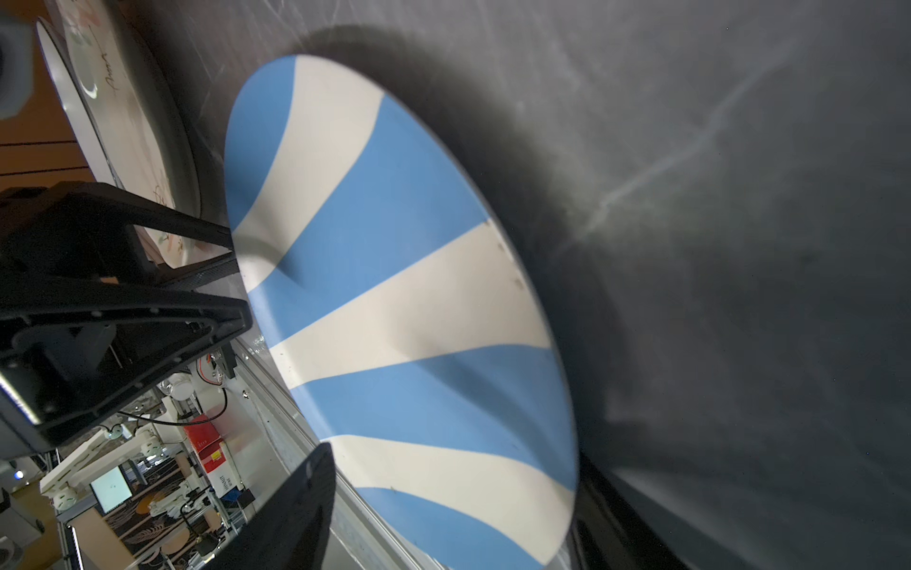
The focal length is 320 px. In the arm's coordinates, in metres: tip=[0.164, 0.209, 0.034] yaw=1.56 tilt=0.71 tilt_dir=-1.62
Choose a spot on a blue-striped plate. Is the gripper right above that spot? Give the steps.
Blue-striped plate: pixel (394, 301)
Spot straight below the gripper: (472, 422)
Error right in the image ≈ -0.032 m
Error up in the image ≈ 0.033 m
Image right, in the arm's axes = (cos(yaw), sin(yaw)) = (cos(1.56), sin(1.56)) = (0.011, 1.000)
Image up, in the arm's axes = (-sin(yaw), cos(yaw)) = (-1.000, 0.011)
Move = error right · image right + error up · image up = -0.032 · (0.011, 1.000) + 0.033 · (-1.000, 0.011) = (-0.033, -0.032) m
Target = tip + move = (0.164, 0.209) + (-0.033, -0.032) = (0.131, 0.177) m
Distance to move = √((-0.033)² + (-0.032)²) = 0.046 m
Lined up (within 0.02 m)? 0.046 ≥ 0.02, so no
